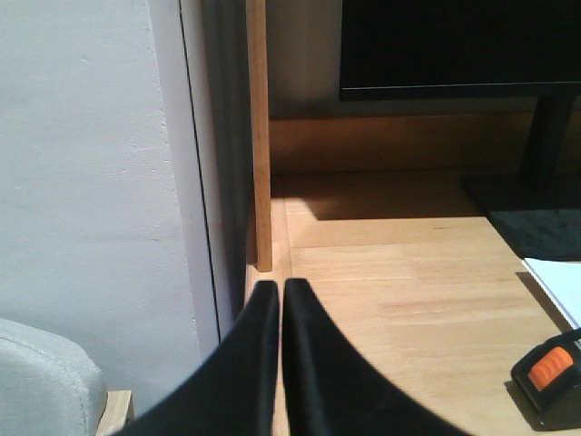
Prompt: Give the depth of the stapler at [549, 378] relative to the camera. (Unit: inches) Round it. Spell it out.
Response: Eleven inches.

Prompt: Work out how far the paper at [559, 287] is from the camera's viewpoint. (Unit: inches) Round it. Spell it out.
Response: Fifteen inches.

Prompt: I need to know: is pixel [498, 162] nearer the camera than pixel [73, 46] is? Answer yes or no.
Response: No.

